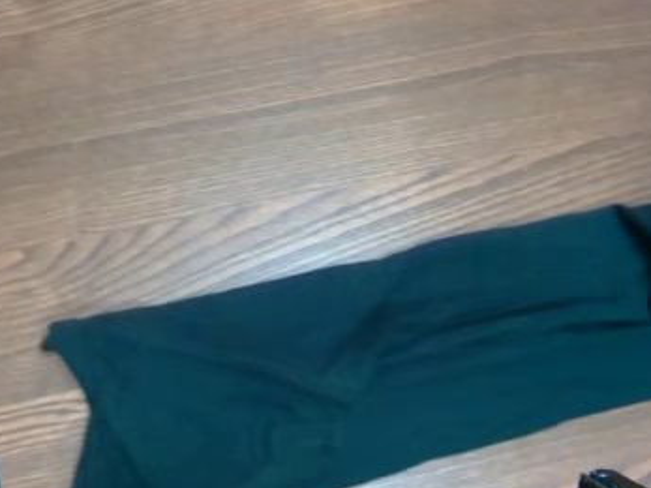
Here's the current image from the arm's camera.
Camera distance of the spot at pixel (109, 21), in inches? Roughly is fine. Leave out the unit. 22
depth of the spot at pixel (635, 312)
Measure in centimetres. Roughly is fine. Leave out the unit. 53
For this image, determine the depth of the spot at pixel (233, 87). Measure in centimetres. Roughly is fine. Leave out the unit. 56
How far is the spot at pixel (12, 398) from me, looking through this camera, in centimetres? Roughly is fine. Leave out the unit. 44
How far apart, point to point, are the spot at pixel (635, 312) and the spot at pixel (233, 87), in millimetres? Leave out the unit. 403
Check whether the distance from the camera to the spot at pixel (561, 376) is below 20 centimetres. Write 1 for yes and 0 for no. 0
